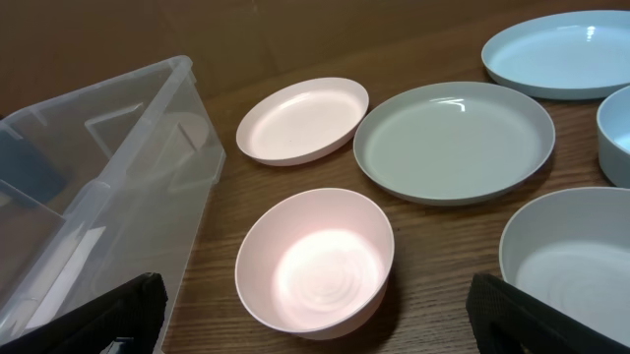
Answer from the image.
**hmm, the pink plate @ 302,122... left of my hand or right?**
left

**Under 9 cm from my fingertips to the pink bowl @ 316,257?**
no

**How much distance separates the camera from the pink plate @ 302,122 (centimetres)? Roughly is fine.**
46 cm

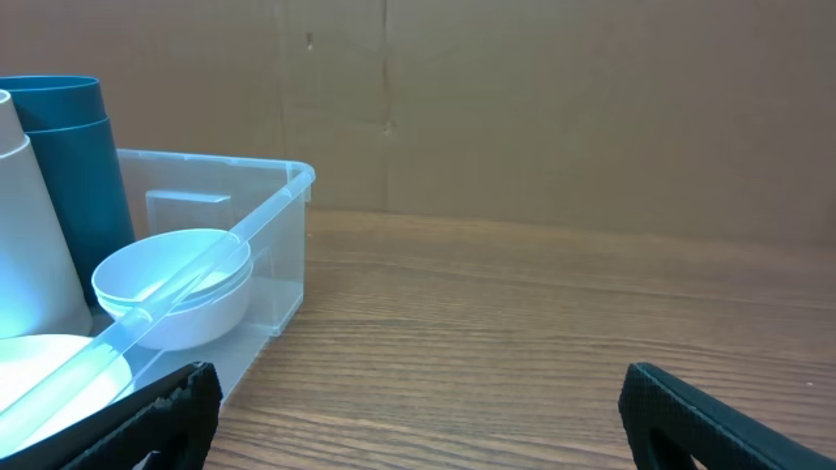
**hmm, the blue cup @ 59,102... left of my hand or right?**
left

**How much distance separates the camera from the blue cup @ 59,102 (centimetres)? Roughly is fine.**
33 cm

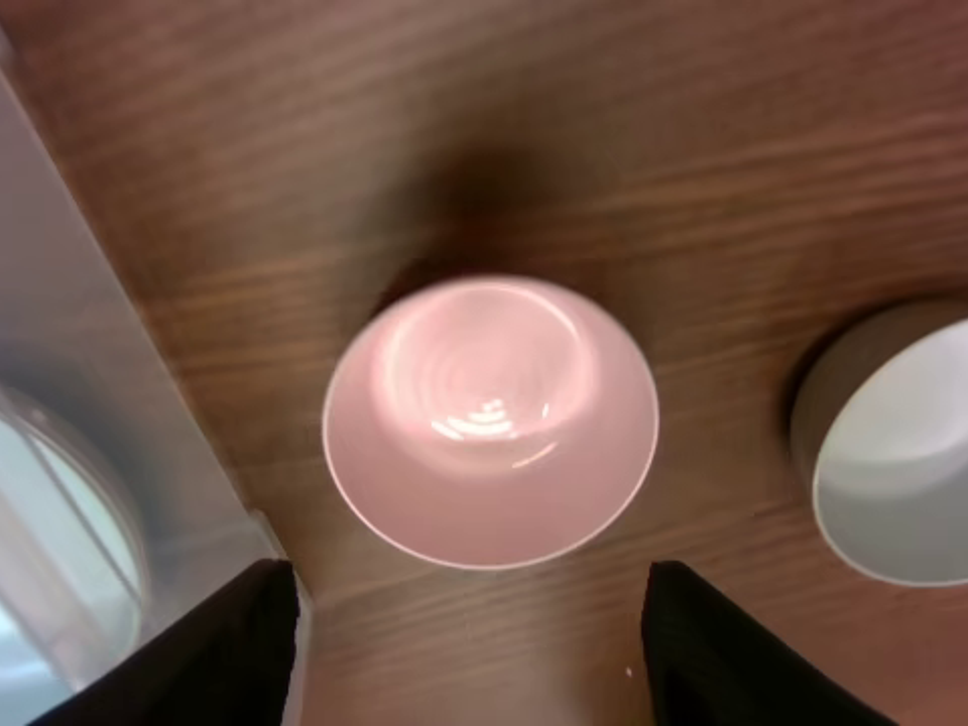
**hmm, the pink bowl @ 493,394... left of my hand or right?**
right

**How much distance separates the camera from the pink bowl (centimetres)? Roughly is fine.**
28 cm

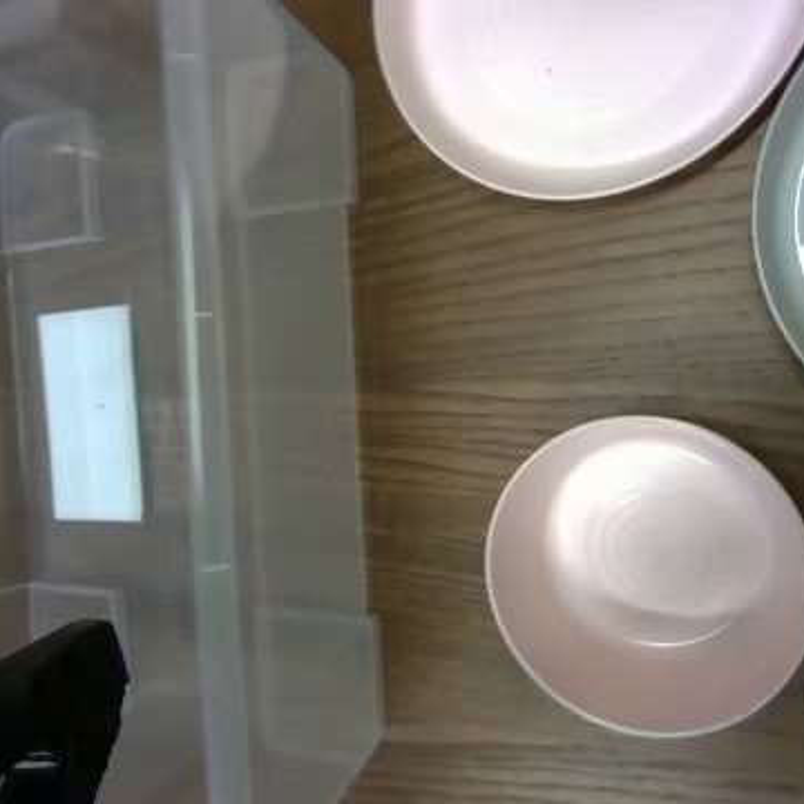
**hmm, the pink plate @ 653,584... left of my hand or right?**
right

**How much distance separates the camera from the pink plate @ 653,584 (centimetres)? Roughly is fine.**
31 cm

